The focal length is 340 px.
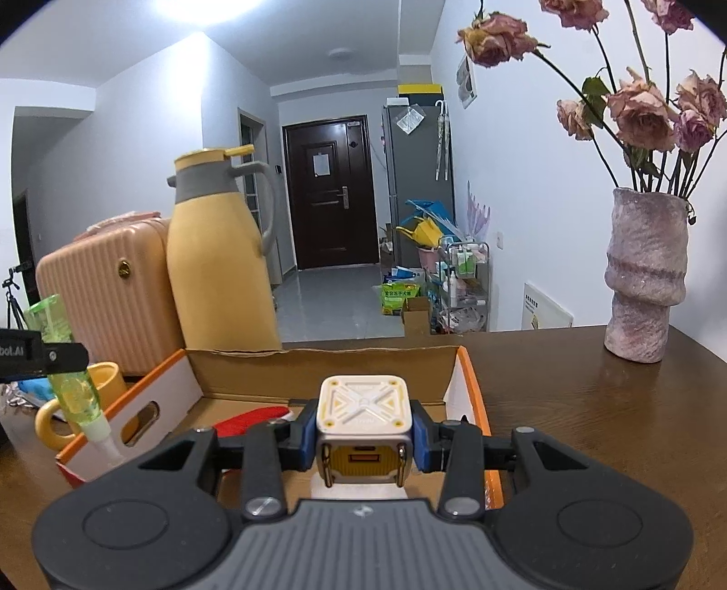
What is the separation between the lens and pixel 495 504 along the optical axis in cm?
13.9

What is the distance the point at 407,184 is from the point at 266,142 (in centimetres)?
209.3

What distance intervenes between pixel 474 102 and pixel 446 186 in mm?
1039

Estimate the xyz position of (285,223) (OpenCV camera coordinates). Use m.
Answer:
(-1.074, -1.412, 4.333)

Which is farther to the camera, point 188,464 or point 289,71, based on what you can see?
point 289,71

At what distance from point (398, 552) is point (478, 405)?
20.2cm

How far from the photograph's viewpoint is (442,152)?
8.346ft

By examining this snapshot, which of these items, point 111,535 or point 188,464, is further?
point 188,464

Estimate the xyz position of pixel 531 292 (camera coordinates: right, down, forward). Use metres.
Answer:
(0.680, -0.148, 1.260)

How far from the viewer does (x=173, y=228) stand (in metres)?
0.378

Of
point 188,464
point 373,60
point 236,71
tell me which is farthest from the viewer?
point 373,60

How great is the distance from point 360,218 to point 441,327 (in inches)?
106.80

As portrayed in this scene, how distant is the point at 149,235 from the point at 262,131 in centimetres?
392.7

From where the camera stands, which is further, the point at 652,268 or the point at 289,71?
the point at 289,71

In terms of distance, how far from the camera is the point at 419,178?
2652mm

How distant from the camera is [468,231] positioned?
2280mm

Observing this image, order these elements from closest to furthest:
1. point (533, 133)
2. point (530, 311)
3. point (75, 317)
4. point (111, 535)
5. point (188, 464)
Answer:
1. point (111, 535)
2. point (188, 464)
3. point (75, 317)
4. point (533, 133)
5. point (530, 311)

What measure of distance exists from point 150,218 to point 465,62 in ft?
6.750

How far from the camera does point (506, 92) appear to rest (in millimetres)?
1148

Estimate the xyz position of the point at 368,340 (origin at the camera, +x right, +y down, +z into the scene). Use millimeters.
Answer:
(5, 19, 525)

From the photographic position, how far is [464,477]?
67 mm

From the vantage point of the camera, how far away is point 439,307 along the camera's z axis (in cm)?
218.7

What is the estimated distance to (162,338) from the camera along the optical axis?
416mm
